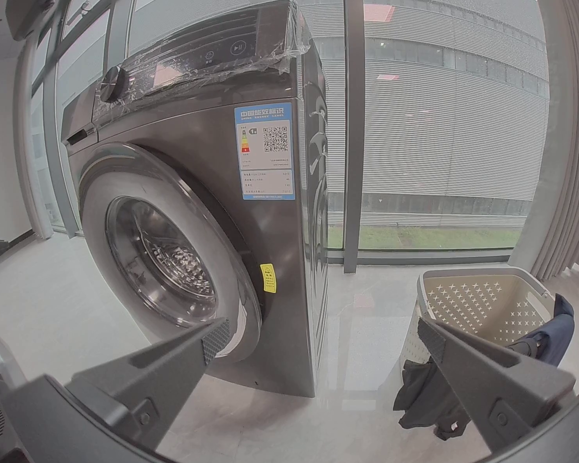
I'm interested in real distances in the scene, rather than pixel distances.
The distance separating point (235, 110) and point (403, 100) is roughly 90.6 cm.
Looking at point (134, 245) and point (499, 238), the camera sits closer to point (134, 245).
Point (132, 251) has a depth from the camera of 42.9 cm.
From the viewpoint of this photo, point (403, 100) is 72.6 cm away.
